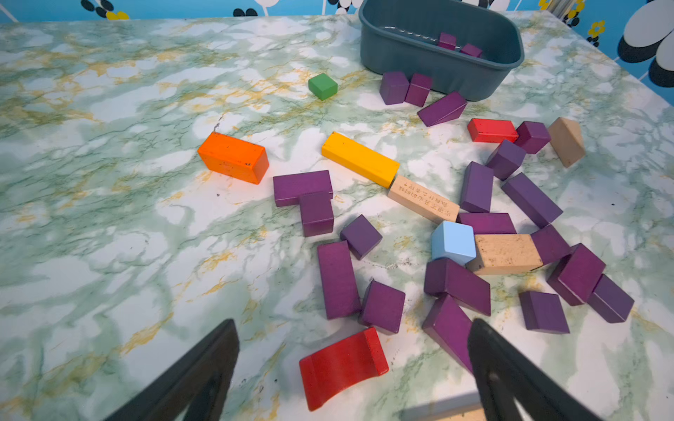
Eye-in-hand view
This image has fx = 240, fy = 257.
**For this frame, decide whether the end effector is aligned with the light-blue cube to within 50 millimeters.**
Nope

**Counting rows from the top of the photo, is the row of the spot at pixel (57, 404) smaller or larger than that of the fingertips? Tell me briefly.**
The row number is larger for the spot at pixel (57, 404).

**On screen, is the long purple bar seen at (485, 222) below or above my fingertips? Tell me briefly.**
In the photo, the long purple bar seen at (485, 222) is above the fingertips.

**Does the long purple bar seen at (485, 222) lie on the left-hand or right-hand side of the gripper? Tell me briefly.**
It's right for the long purple bar seen at (485, 222).

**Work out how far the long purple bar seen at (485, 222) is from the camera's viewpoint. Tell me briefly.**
Its depth is about 254 millimeters.

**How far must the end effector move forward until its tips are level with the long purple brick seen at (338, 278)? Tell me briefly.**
Something like 92 millimeters.

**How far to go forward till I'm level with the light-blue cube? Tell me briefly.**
Roughly 118 millimeters ahead of the tips.

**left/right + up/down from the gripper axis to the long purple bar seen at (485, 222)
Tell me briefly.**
Move 147 millimeters to the right and 50 millimeters down.

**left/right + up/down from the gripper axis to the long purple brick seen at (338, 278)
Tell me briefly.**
Shift 9 millimeters to the left and 64 millimeters down.

